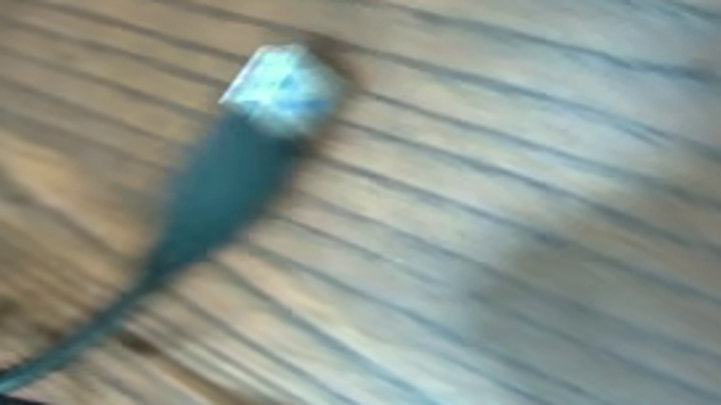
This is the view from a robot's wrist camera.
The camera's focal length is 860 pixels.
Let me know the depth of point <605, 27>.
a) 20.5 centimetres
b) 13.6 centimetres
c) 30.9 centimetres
b
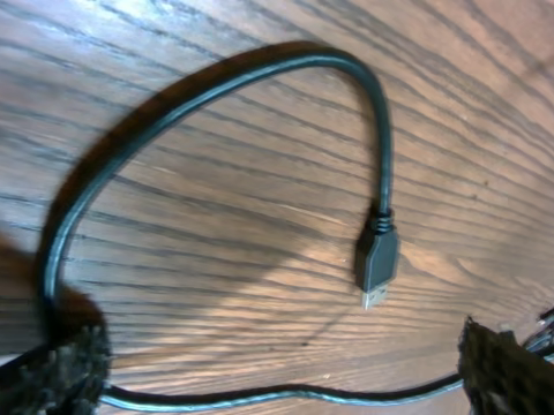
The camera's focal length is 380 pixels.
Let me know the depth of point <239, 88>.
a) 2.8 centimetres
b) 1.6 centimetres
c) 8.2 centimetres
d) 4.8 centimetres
c
